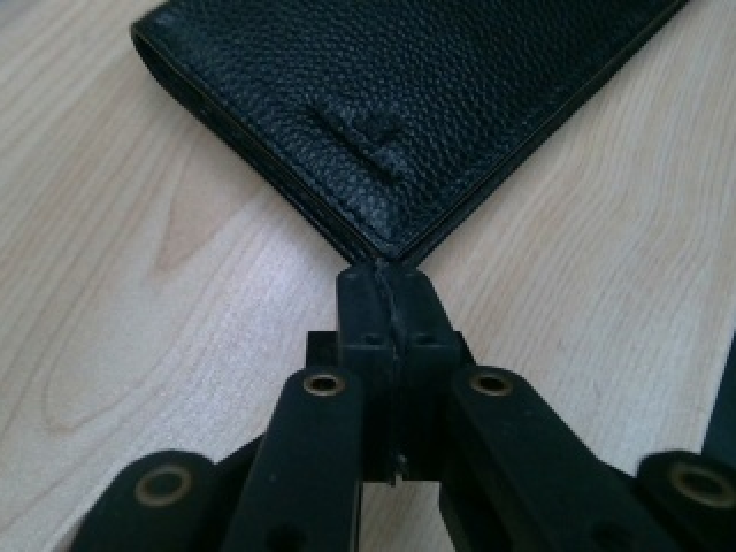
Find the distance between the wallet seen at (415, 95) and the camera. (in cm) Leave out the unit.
12.4
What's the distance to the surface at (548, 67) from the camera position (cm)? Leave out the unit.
13.4
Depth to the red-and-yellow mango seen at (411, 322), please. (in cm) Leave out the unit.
Can't see any red-and-yellow mango
